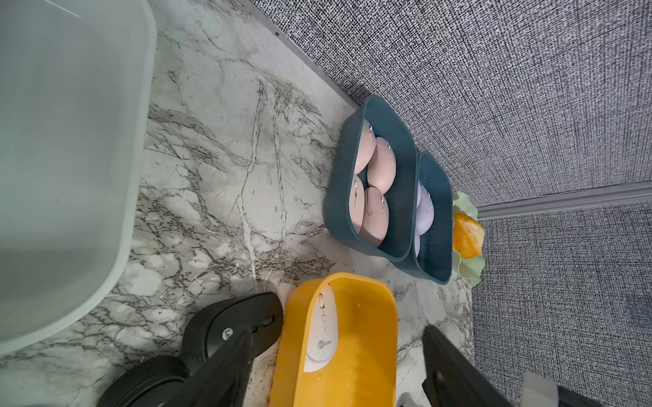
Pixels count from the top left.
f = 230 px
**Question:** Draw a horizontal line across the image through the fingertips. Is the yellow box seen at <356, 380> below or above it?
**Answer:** The yellow box seen at <356, 380> appears below the fingertips in the image.

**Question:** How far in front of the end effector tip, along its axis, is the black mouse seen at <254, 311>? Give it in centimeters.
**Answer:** Roughly 9.9 centimeters.

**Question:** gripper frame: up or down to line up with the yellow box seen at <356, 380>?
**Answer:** Shift down.

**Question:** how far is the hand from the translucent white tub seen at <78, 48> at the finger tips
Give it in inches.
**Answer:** Approximately 11.3 inches.

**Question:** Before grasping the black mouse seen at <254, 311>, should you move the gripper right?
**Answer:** no

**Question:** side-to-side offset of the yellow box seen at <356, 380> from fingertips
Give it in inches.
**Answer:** 1.3 inches right or so.

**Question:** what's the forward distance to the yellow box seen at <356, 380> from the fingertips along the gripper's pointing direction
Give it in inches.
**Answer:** Estimated 4.9 inches.

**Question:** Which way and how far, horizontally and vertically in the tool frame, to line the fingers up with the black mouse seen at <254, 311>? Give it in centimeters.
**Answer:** Go 7.9 centimeters left and 10.4 centimeters down.

